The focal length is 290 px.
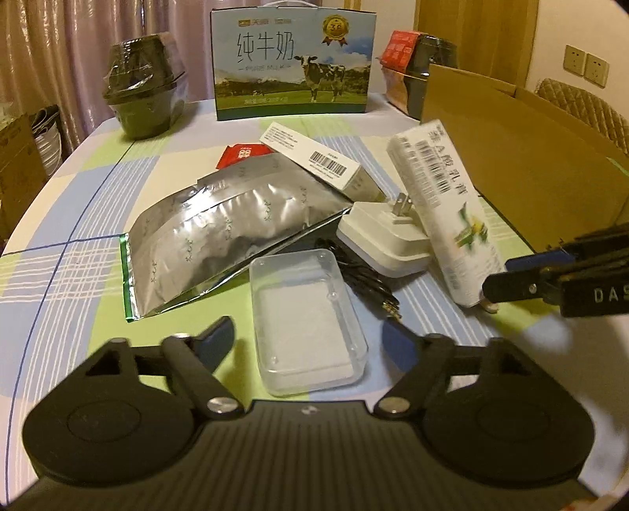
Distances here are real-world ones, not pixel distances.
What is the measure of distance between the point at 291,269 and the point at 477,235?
13.4 centimetres

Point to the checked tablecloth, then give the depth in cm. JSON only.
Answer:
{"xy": [79, 252], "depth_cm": 22.0}

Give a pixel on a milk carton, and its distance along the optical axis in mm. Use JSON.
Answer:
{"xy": [293, 63], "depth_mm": 411}

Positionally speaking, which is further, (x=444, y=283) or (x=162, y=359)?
(x=444, y=283)

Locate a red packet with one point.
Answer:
[244,153]

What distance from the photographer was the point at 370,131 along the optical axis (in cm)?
43.8

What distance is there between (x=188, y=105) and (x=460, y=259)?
0.606 m

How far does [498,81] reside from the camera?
362mm

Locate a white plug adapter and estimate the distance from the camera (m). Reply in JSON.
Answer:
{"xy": [385, 240], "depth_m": 0.195}

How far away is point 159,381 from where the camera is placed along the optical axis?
0.142 meters

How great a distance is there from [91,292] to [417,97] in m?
0.567

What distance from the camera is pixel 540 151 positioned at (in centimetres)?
20.6

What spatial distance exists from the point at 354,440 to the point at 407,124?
21.19 inches

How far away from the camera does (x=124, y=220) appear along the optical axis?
25.6cm

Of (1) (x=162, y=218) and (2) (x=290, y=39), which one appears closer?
(1) (x=162, y=218)

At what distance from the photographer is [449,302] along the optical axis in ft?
0.660

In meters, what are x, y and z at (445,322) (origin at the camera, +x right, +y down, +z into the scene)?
(0.096, 0.050, 0.188)

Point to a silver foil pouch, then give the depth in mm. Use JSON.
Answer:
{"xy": [232, 240], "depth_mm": 195}

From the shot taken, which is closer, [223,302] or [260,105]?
[223,302]

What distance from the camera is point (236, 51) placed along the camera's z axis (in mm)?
374

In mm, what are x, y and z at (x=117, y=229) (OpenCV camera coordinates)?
(-191, -22, 246)

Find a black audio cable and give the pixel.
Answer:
[370, 283]

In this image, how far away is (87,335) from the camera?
0.532 feet
